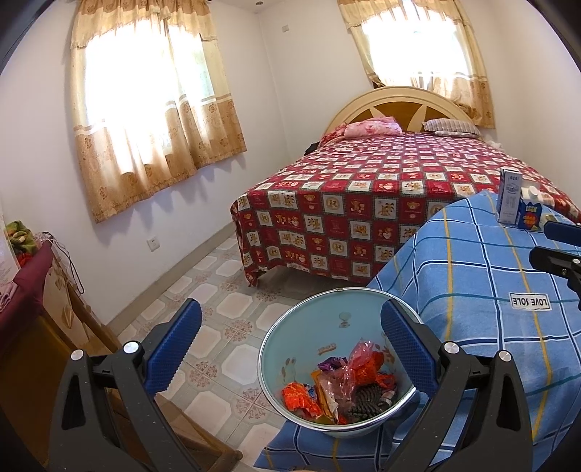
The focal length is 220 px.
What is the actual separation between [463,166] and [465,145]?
85.7cm

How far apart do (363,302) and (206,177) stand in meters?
1.79

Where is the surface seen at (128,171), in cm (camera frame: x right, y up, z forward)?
(-105.5, 43.4, 112.5)

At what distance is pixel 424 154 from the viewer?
1056 millimetres

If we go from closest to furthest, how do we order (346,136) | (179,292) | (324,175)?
(324,175) → (179,292) → (346,136)

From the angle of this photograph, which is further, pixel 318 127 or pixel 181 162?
pixel 318 127

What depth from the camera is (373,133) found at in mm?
1876

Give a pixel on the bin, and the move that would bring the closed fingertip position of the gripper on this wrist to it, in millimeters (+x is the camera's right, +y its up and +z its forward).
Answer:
[363, 301], offset (116, -65, 203)

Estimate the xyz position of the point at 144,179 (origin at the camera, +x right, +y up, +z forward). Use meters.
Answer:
(-0.950, 0.385, 1.195)

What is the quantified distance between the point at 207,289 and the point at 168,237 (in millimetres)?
519

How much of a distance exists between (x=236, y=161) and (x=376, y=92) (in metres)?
1.75

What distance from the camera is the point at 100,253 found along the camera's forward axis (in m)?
1.03

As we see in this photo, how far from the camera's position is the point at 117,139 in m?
1.00

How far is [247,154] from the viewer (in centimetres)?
221.0

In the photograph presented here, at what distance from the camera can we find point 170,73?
1.19m

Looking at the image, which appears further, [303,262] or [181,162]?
[181,162]

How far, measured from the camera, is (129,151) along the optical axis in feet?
3.54

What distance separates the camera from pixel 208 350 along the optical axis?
0.96 m
